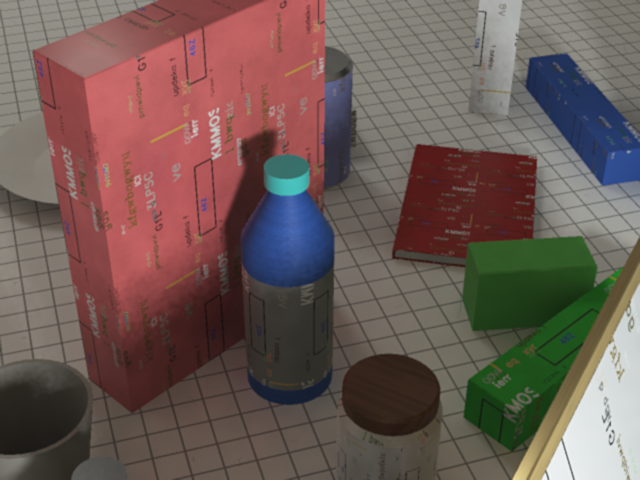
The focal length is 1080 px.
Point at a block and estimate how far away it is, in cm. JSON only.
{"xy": [525, 280], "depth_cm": 84.0}
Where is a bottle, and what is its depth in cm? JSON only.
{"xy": [288, 288], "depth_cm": 73.5}
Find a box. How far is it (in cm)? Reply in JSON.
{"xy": [532, 372], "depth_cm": 77.4}
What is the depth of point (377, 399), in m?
0.67
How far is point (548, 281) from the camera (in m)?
0.84
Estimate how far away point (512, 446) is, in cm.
76.3
